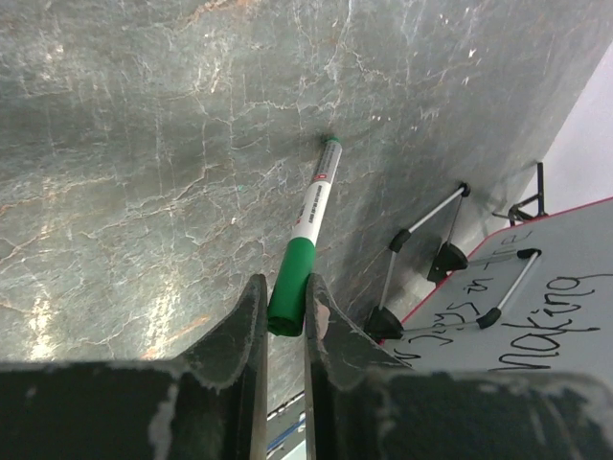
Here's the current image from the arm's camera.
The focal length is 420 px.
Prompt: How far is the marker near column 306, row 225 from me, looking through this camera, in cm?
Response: approximately 15.8 cm

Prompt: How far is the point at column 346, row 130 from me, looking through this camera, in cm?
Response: approximately 24.8 cm

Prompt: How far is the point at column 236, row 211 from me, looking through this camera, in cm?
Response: approximately 21.0 cm

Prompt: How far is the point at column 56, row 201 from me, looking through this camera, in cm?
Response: approximately 13.7 cm

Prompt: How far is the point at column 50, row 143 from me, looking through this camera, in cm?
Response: approximately 12.6 cm

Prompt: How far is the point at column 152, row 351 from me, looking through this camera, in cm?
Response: approximately 21.5 cm

